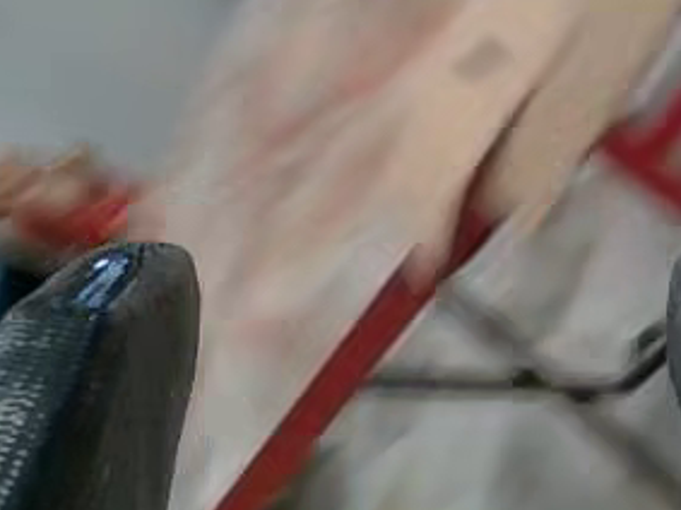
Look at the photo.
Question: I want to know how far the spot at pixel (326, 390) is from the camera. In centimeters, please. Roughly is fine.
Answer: approximately 34cm

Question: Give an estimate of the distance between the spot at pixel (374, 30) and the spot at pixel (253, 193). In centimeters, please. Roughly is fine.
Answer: approximately 13cm

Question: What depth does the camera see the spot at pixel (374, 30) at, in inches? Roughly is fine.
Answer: approximately 19in

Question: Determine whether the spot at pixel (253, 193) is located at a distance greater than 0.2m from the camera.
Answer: yes

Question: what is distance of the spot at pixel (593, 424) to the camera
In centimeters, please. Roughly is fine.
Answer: approximately 88cm

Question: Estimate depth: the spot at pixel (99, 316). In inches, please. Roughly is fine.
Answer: approximately 3in

